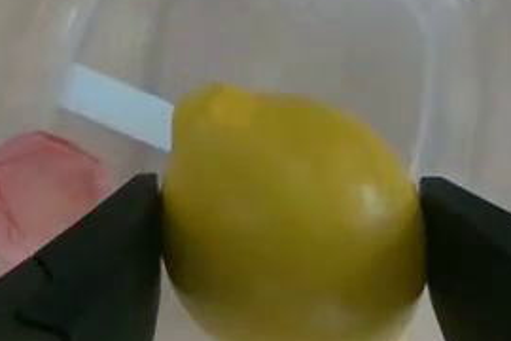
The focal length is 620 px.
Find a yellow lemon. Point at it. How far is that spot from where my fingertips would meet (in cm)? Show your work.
Where the fingertips would meet: at (307, 203), depth: about 10.9 cm
Yellow lemon: at (290, 194), depth: about 8.9 cm
Forward = object depth - fingertip depth = 8.9 - 10.9 = -2.0 cm
Right of the fingertips: about -0.4 cm
Down from the fingertips: about -0.5 cm
Straight-line distance = sqrt(forward^2 + right^2 + down^2) = sqrt((-2.0)^2 + (-0.4)^2 + (-0.5)^2) = 2.1 cm
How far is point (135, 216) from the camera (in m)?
0.085
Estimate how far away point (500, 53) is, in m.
0.195
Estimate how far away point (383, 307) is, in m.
0.091
